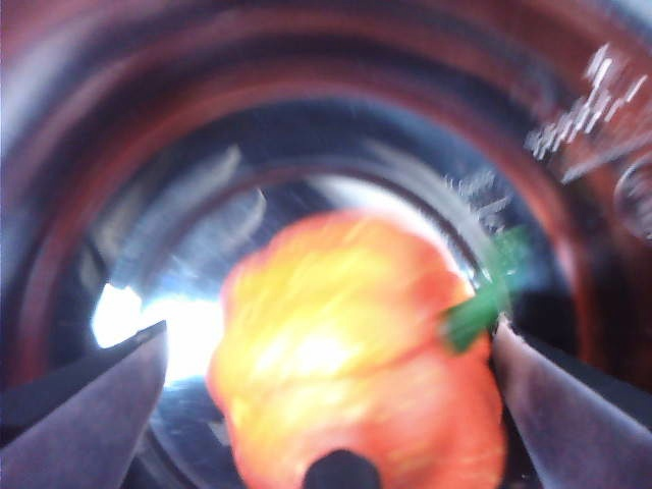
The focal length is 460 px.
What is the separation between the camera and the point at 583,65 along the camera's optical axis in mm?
122

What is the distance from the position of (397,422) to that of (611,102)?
0.100m

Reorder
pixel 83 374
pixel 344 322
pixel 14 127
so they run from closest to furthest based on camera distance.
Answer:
pixel 83 374, pixel 344 322, pixel 14 127

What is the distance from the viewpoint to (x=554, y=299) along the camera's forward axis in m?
0.155

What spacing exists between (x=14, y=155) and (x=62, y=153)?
1.5cm

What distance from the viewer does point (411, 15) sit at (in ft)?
0.434

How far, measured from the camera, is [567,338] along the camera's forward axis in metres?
0.151

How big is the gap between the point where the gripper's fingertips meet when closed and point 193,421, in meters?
0.061

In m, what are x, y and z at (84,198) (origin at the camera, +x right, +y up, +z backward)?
(-0.082, 0.015, -0.151)

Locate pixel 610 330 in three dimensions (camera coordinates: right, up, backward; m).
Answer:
(0.084, -0.027, -0.141)

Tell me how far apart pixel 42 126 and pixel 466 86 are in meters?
0.126

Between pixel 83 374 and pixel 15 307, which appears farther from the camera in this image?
pixel 15 307

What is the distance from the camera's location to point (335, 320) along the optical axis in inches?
3.97

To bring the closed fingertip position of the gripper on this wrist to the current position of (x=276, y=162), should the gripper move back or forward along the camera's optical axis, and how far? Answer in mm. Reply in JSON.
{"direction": "forward", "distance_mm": 41}

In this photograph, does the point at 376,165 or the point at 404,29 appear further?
the point at 376,165

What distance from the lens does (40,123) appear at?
0.419ft

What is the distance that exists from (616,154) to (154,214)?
150mm

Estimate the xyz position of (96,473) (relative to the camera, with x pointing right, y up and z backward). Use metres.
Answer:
(-0.039, -0.038, -0.076)

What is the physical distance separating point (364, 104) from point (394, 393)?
0.105 metres

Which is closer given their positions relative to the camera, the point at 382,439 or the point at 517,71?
the point at 382,439

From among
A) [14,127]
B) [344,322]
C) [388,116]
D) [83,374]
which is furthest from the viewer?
[388,116]

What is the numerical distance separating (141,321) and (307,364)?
0.100 metres

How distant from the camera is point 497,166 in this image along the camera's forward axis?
0.511ft

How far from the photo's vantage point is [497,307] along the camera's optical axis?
0.393 ft

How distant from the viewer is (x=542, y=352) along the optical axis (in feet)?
0.308

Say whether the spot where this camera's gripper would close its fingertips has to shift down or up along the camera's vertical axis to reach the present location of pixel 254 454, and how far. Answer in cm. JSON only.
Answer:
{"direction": "down", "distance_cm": 1.8}

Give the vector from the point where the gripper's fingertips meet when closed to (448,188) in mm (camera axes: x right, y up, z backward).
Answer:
(43, 46, -39)
